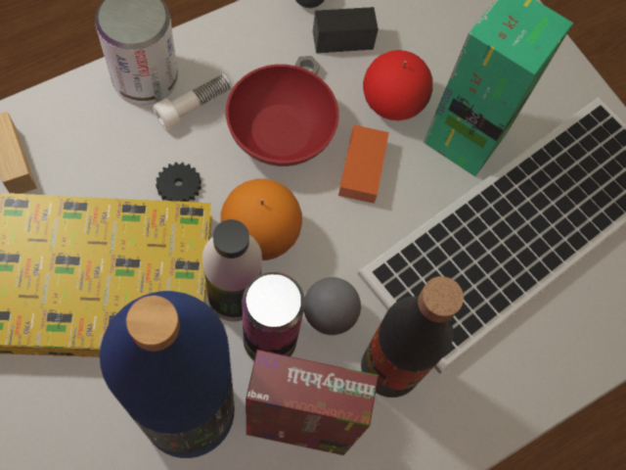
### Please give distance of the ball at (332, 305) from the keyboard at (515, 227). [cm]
approximately 22.8 centimeters

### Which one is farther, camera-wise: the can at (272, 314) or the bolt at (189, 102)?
the bolt

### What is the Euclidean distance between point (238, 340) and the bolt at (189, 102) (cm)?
approximately 26.4 centimeters

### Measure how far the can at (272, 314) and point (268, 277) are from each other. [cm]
approximately 3.3 centimeters

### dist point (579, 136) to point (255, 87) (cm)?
approximately 36.4 centimeters

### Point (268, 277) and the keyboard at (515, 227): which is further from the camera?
the keyboard at (515, 227)

